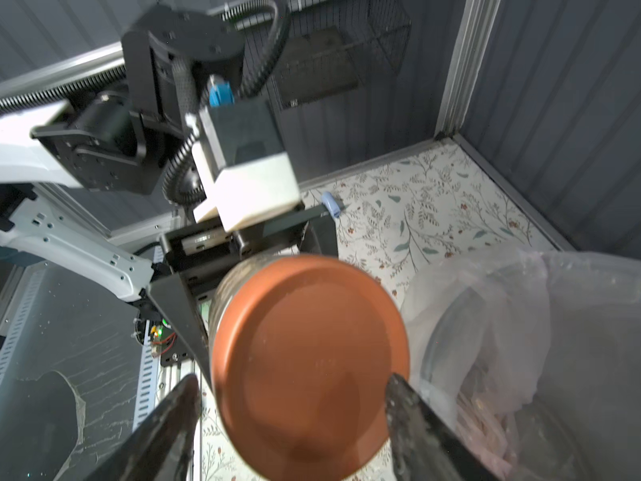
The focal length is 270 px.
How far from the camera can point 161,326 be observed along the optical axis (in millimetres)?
525

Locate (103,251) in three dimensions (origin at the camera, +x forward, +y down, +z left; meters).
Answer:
(0.391, 0.016, 0.341)

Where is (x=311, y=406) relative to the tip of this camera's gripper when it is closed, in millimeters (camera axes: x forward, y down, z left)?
(4, 7, -5)

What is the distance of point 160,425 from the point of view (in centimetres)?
6.7

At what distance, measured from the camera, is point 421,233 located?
23.64 inches

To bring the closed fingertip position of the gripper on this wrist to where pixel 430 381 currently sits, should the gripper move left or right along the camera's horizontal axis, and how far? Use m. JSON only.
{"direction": "right", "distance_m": 0.085}

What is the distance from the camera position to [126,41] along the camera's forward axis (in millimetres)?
143

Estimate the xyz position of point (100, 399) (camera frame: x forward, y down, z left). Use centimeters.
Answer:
(48.8, 29.0, 42.9)

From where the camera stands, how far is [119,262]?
0.41m

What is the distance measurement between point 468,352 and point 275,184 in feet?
0.73

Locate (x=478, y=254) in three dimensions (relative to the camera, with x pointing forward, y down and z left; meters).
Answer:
(0.245, 0.011, -0.133)

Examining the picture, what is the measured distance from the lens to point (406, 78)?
2.154 ft

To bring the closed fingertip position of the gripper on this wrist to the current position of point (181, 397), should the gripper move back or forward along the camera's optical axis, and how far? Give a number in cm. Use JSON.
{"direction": "back", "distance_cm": 1.7}

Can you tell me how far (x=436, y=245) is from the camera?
58.2 centimetres

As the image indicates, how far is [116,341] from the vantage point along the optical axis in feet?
1.80

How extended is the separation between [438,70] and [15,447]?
1.16 m

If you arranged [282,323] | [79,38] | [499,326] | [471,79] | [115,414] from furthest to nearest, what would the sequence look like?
1. [471,79]
2. [115,414]
3. [79,38]
4. [499,326]
5. [282,323]

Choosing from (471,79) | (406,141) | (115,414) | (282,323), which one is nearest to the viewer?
(282,323)

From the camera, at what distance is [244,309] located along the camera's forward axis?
0.296 ft

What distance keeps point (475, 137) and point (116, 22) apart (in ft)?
2.65

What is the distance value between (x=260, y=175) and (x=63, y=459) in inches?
26.56

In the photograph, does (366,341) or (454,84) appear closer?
(366,341)

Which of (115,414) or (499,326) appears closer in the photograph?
(499,326)

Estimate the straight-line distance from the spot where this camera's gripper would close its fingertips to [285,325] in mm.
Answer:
21

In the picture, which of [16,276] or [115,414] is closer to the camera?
[115,414]

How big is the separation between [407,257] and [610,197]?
0.32 meters

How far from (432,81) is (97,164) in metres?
0.73
